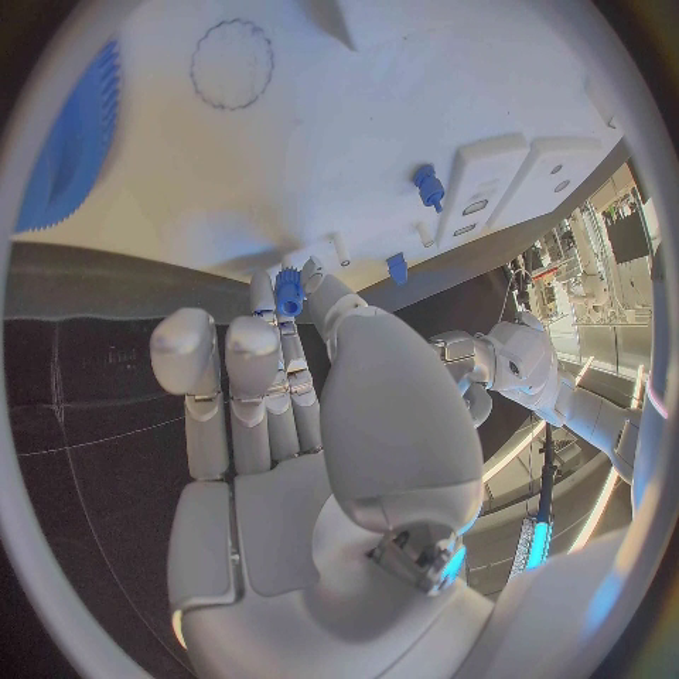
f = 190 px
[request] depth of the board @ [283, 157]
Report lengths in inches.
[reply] Maybe 2.6 inches.
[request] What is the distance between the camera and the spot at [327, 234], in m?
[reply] The depth is 0.130 meters.
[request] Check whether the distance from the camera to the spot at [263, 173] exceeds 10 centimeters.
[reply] No
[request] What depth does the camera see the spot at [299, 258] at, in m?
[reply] About 0.146 meters from the camera.
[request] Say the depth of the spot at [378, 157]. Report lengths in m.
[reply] It's roughly 0.078 meters from the lens.
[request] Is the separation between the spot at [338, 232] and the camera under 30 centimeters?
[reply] Yes
